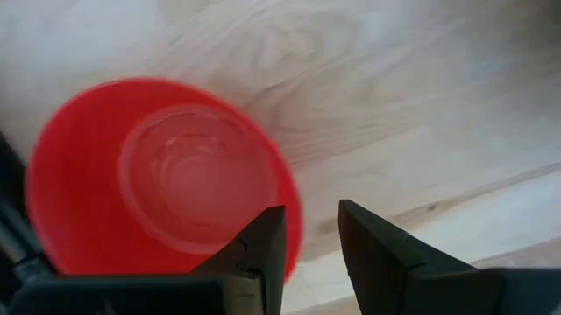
The camera is separated from the spot at pixel (250,169) by 0.165 m.
Measured from the camera, the farther of the spot at pixel (57,180) and the spot at pixel (520,37) is the spot at pixel (57,180).
The spot at pixel (225,149) sits 0.161 m from the camera.
Measured from the camera, the spot at pixel (247,142) is 0.160 m away.
Looking at the spot at pixel (443,37) and the spot at pixel (37,136), the camera sits closer to the spot at pixel (443,37).
The straight-line distance between the spot at pixel (250,169) and the spot at pixel (225,149) is 0.018 m.
